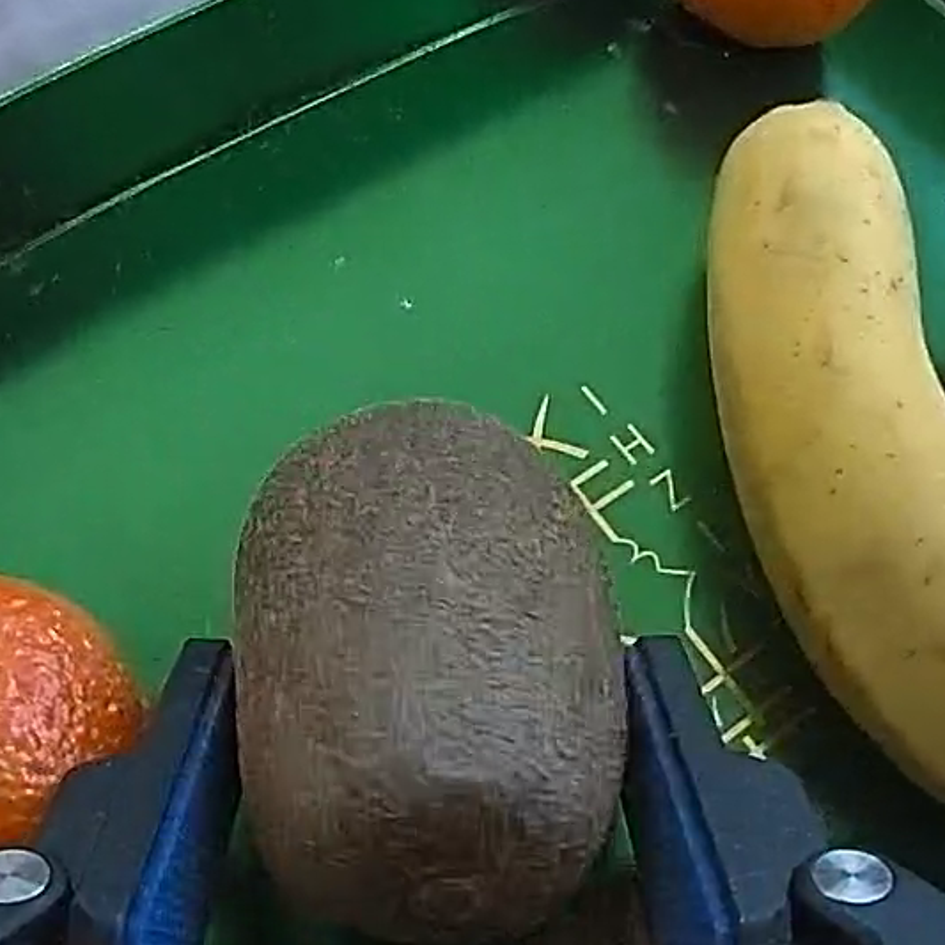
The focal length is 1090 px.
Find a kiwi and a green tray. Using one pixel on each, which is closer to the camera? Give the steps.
Kiwi: at (429, 653), depth ≈ 9.2 cm
Green tray: at (429, 156), depth ≈ 19.2 cm
Depths: 9.2 < 19.2
Closer to the camera: kiwi
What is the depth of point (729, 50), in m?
0.21
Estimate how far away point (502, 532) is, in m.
0.10
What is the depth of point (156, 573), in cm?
15.1
